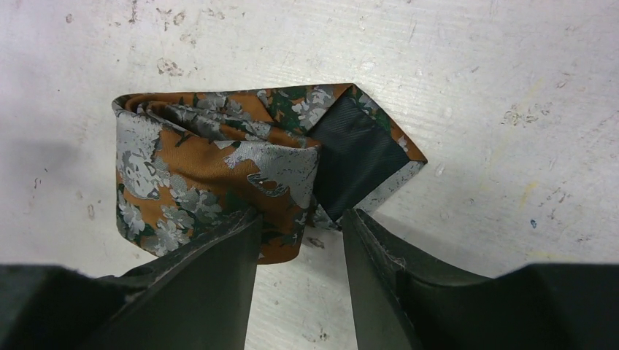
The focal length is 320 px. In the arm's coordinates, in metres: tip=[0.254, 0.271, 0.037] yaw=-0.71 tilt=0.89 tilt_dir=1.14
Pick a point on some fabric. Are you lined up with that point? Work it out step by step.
Fabric: at (297, 151)
Spot straight below the gripper: (300, 213)
Offset right in the picture ≈ 0.001 m
Offset up in the picture ≈ 0.029 m
Picture right, in the arm's axes = (cos(yaw), sin(yaw)) = (cos(-0.71), sin(-0.71)) = (0.758, -0.652)
Picture up, in the arm's axes = (-sin(yaw), cos(yaw)) = (0.652, 0.758)
Move = offset right * picture right + offset up * picture up = 0.001 * (0.758, -0.652) + 0.029 * (0.652, 0.758) = (0.020, 0.021) m
New position = tip + move = (0.254, 0.271) + (0.020, 0.021) = (0.274, 0.292) m
Length of the move = sqrt(0.020^2 + 0.021^2) = 0.029 m
Lined up (within 0.02 m)? 0.029 >= 0.02, so no
